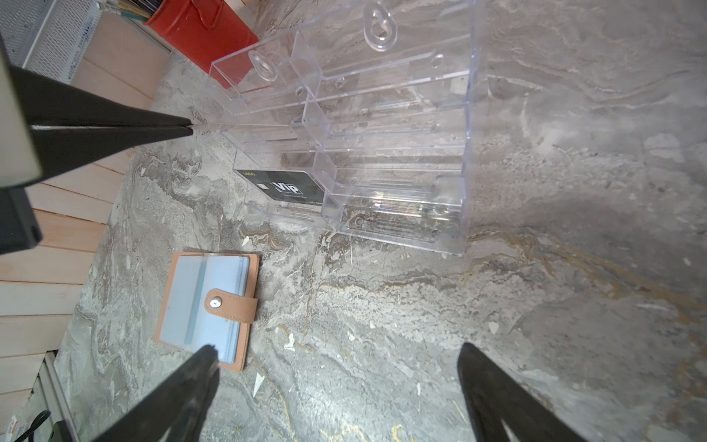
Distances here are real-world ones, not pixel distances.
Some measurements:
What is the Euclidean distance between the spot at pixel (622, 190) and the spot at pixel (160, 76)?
82.3 cm
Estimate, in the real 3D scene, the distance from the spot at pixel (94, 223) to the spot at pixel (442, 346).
73.6 cm
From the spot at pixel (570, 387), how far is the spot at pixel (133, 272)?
54.7 cm
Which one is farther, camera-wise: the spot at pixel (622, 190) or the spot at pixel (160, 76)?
the spot at pixel (160, 76)
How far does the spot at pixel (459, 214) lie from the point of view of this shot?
17.3 cm
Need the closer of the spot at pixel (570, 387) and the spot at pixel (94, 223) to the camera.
the spot at pixel (570, 387)
